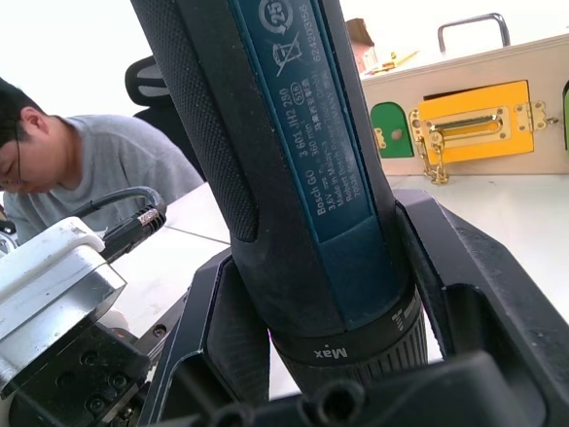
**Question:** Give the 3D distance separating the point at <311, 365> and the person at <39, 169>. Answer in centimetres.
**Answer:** 91.3

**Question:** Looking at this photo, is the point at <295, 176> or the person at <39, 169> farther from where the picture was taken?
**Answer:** person at <39, 169>

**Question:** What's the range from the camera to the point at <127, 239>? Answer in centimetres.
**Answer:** 12.3

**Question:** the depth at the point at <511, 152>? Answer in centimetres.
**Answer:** 35.3

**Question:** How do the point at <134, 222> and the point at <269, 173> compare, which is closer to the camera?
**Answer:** point at <269, 173>

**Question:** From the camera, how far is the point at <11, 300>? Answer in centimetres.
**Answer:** 10.3

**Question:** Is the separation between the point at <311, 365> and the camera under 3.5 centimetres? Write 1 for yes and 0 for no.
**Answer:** 0

